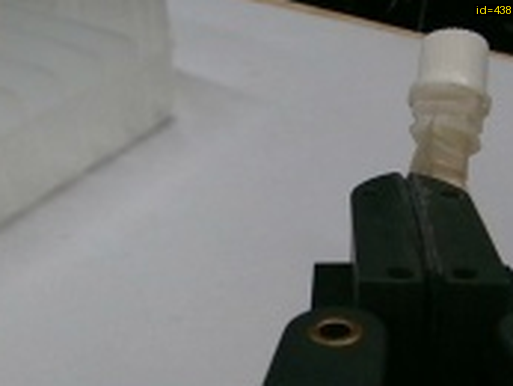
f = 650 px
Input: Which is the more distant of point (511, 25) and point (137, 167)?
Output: point (511, 25)
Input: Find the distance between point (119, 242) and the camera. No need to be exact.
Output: 13 inches
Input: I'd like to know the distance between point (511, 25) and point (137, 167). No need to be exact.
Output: 63 inches
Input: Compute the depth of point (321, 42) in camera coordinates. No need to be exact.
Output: 21 inches
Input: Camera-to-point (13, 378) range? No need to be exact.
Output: 11 inches
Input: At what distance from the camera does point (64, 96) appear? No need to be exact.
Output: 14 inches
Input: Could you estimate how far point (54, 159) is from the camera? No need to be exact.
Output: 14 inches
